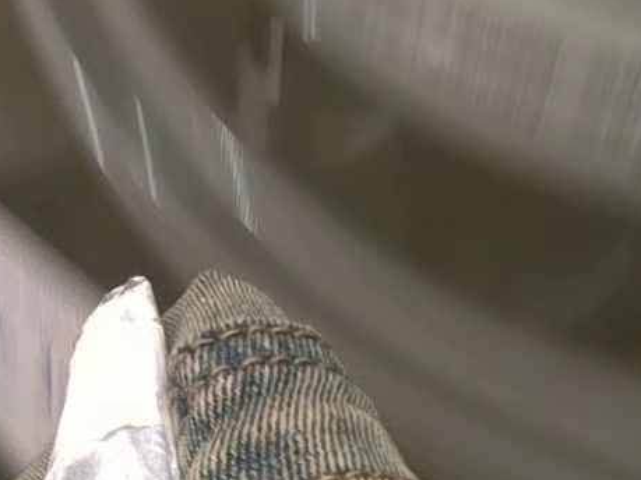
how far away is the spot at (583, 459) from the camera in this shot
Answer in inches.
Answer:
Approximately 7.9 in.
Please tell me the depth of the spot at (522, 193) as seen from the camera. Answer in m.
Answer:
Close to 0.213 m.
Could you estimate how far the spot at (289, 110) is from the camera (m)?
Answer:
Roughly 0.249 m from the viewpoint.
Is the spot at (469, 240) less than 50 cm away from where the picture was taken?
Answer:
yes
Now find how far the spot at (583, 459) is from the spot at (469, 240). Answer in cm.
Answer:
Estimated: 5.3 cm.
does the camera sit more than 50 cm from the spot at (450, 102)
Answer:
no
